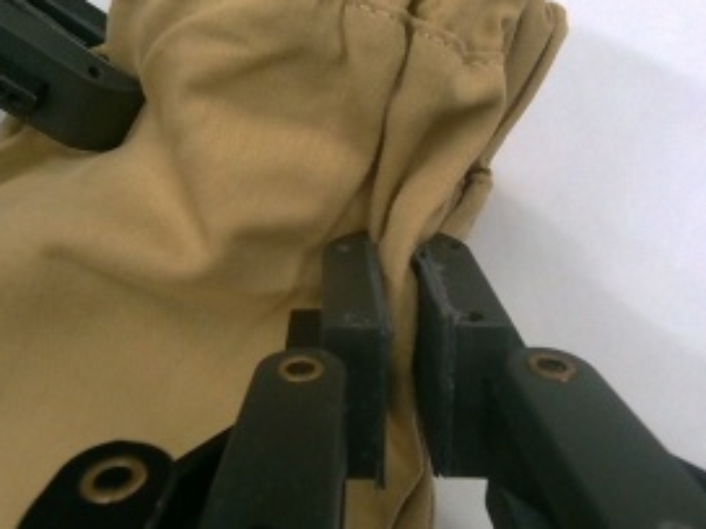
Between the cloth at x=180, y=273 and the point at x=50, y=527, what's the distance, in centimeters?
5.7

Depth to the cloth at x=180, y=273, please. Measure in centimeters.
10.2

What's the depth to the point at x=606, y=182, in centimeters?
16.1

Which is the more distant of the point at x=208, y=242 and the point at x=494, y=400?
point at x=208, y=242

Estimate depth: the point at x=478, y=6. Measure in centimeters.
9.0

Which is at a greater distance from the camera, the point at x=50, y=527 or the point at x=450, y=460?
point at x=450, y=460

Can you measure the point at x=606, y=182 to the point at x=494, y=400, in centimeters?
10.9

